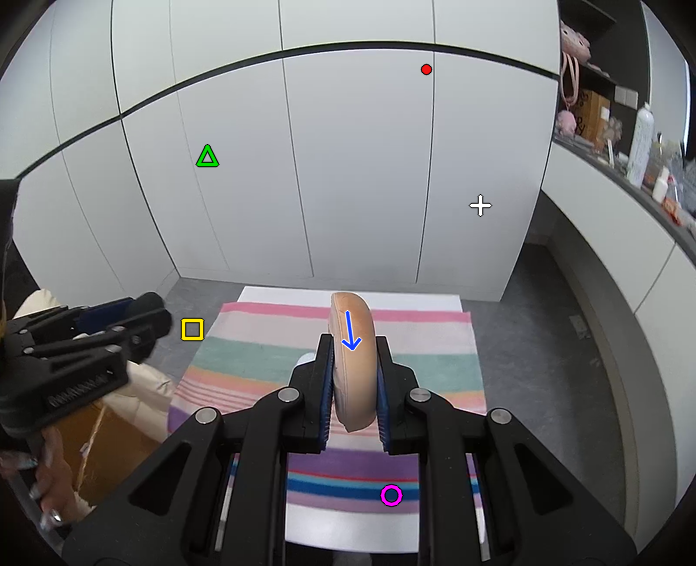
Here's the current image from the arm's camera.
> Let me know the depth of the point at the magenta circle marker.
304 mm.
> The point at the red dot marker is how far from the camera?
604 mm.
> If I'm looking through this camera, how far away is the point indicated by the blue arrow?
93 mm.
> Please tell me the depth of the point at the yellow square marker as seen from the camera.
1129 mm.
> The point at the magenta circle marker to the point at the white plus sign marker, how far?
918 mm.
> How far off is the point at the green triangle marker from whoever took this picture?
894 mm.
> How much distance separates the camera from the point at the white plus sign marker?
874 mm.
